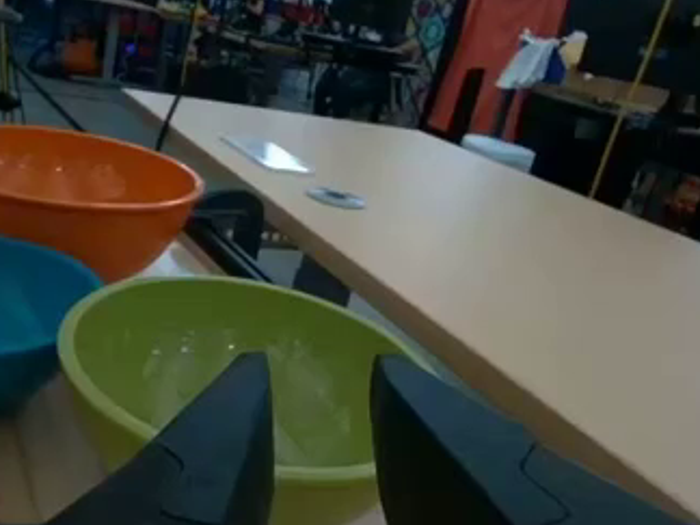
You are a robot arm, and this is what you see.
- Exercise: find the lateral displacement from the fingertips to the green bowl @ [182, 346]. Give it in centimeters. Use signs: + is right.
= -4.9
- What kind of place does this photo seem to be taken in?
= It looks like a cluttered indoor workshop or lab with tables.
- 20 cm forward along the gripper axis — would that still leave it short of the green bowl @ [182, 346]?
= Yep.
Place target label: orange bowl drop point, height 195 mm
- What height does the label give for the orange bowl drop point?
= The label gives a height of 195 mm.
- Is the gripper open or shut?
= Open
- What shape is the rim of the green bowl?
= Round
